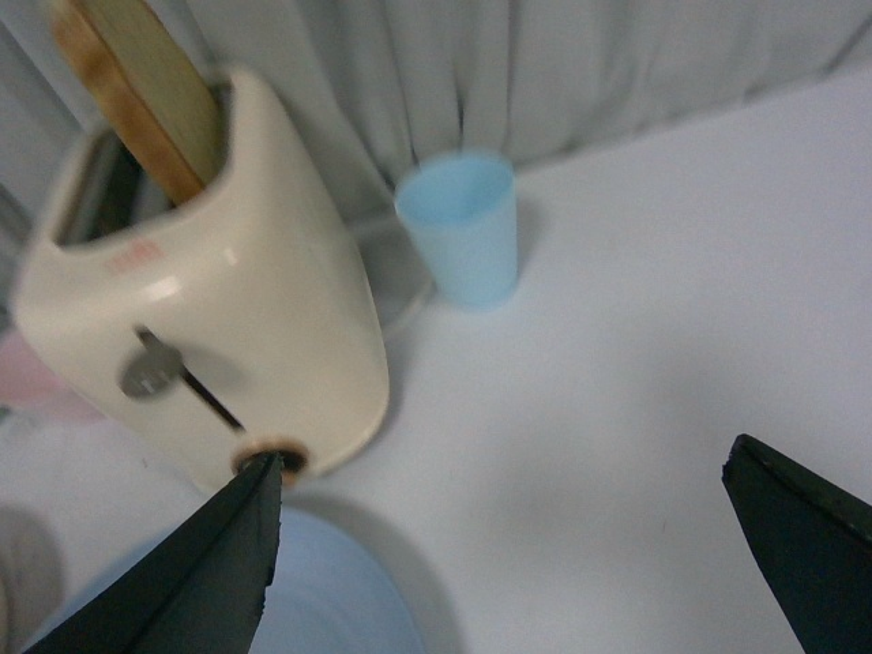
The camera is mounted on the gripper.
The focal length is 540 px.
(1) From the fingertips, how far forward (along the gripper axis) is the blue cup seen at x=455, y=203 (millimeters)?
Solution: 344 millimeters
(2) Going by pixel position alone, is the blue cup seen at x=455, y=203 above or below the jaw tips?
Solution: Above
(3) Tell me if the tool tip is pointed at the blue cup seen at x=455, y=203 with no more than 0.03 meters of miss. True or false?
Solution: False
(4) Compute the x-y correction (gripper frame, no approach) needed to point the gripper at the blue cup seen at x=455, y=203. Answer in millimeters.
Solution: 6 millimeters right, then 55 millimeters down
